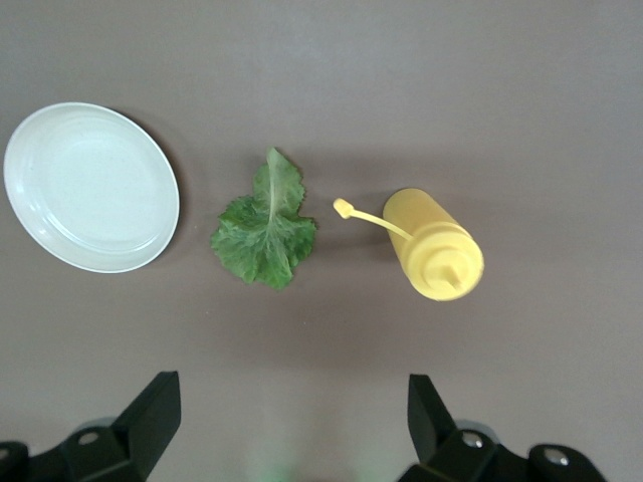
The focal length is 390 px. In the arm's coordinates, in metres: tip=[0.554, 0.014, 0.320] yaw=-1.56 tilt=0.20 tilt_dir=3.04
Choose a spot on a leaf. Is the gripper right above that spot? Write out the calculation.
Leaf: pixel (262, 238)
Spot straight below the gripper: (318, 208)
Offset right in the image ≈ -0.066 m
Offset up in the image ≈ -0.031 m
Image right, in the arm's axes = (cos(yaw), sin(yaw)) = (cos(-1.56), sin(-1.56)) = (0.011, -1.000)
Image up, in the arm's axes = (-sin(yaw), cos(yaw)) = (1.000, 0.011)
Move = offset right × image right + offset up × image up = -0.066 × (0.011, -1.000) + (-0.031) × (1.000, 0.011) = (-0.032, 0.066) m
Goal = tip + move = (0.554, 0.014) + (-0.032, 0.066) = (0.522, 0.080) m
Distance to move = √((-0.032)² + 0.066²) = 0.073 m
Lined up (within 0.02 m)? 0.073 ≥ 0.02, so no
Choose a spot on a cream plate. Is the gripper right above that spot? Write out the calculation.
Cream plate: pixel (90, 183)
Spot straight below the gripper: (318, 208)
Offset right in the image ≈ -0.270 m
Offset up in the image ≈ 0.036 m
Image right, in the arm's axes = (cos(yaw), sin(yaw)) = (cos(-1.56), sin(-1.56)) = (0.011, -1.000)
Image up, in the arm's axes = (-sin(yaw), cos(yaw)) = (1.000, 0.011)
Move = offset right × image right + offset up × image up = -0.270 × (0.011, -1.000) + 0.036 × (1.000, 0.011) = (0.033, 0.270) m
Goal = tip + move = (0.554, 0.014) + (0.033, 0.270) = (0.587, 0.284) m
Distance to move = √(0.033² + 0.270²) = 0.272 m
Lined up (within 0.02 m)? 0.272 ≥ 0.02, so no
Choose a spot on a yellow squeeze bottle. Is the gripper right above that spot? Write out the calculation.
Yellow squeeze bottle: pixel (438, 255)
Spot straight below the gripper: (318, 208)
Offset right in the image ≈ 0.099 m
Offset up in the image ≈ 0.002 m
Image right, in the arm's axes = (cos(yaw), sin(yaw)) = (cos(-1.56), sin(-1.56)) = (0.011, -1.000)
Image up, in the arm's axes = (-sin(yaw), cos(yaw)) = (1.000, 0.011)
Move = offset right × image right + offset up × image up = 0.099 × (0.011, -1.000) + 0.002 × (1.000, 0.011) = (0.003, -0.099) m
Goal = tip + move = (0.554, 0.014) + (0.003, -0.099) = (0.557, -0.085) m
Distance to move = √(0.003² + (-0.099)²) = 0.099 m
Lined up (within 0.02 m)? 0.099 ≥ 0.02, so no
